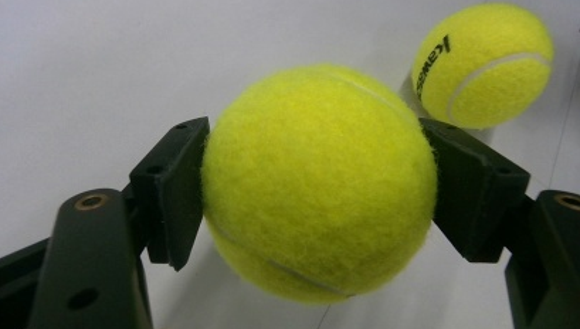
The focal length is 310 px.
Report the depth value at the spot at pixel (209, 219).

Roughly 9 centimeters.

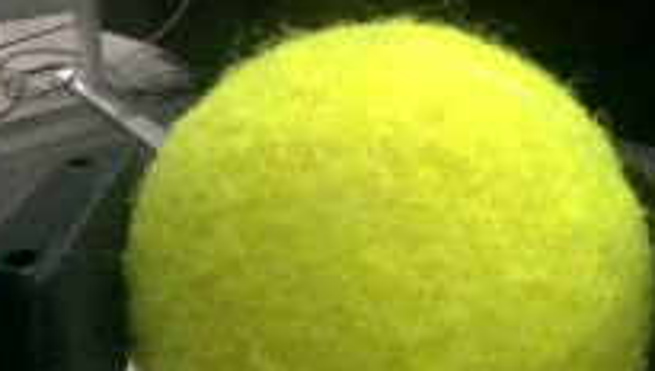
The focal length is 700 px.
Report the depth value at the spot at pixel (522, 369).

Roughly 8 centimeters.

